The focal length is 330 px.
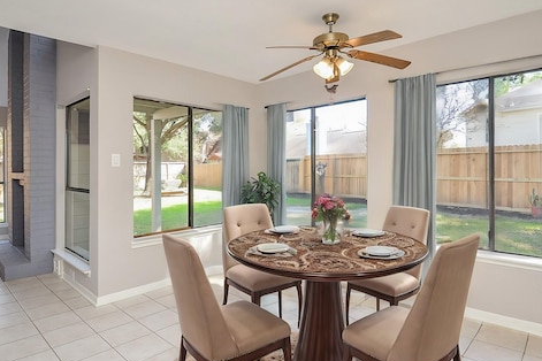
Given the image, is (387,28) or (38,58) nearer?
(387,28)

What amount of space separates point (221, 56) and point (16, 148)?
11.6 ft

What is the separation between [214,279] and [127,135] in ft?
6.66

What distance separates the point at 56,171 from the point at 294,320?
11.6 ft

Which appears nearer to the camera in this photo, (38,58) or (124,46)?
(124,46)

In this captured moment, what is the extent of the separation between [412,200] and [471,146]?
0.75 meters

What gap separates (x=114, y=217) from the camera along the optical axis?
11.4ft

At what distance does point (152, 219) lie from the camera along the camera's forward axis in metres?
4.00

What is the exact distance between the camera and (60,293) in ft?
12.0

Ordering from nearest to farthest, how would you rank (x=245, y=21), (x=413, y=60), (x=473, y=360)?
(x=473, y=360) < (x=245, y=21) < (x=413, y=60)

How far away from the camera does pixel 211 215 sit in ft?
14.8

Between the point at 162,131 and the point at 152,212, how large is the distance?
1000 mm

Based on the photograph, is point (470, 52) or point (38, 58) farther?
point (38, 58)

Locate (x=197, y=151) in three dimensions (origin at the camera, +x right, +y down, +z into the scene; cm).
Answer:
(-97, -39, 436)

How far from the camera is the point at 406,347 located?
57.2 inches

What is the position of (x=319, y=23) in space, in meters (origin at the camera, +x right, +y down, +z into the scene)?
(0.41, -1.34, 2.81)

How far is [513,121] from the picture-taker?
2.93 m

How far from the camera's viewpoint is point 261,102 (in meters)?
4.87

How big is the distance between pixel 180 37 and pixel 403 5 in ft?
6.51

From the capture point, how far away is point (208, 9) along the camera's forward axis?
2597 millimetres

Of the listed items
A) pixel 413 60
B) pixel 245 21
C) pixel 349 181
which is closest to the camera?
pixel 245 21

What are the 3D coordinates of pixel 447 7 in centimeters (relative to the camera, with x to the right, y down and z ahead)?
(137, -135, 256)

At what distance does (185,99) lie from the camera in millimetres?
4066
